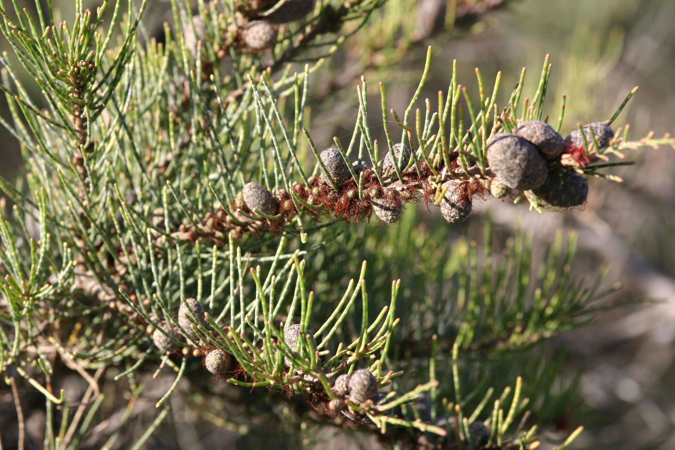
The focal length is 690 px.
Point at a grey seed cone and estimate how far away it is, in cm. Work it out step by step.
Pixel: (516, 162)
Endpoints: (490, 140), (542, 183)
Size in pixels = √((542 - 490)² + (183 - 140)²) = 67 px
Physical size ≈ 2.0 cm
Distance from the camera = focal length × physical size / size in pixels = 690 × 2.0 / 67 = 20.6 cm
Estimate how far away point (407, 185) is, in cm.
23.6
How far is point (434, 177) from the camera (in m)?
0.231
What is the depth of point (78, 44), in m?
0.247
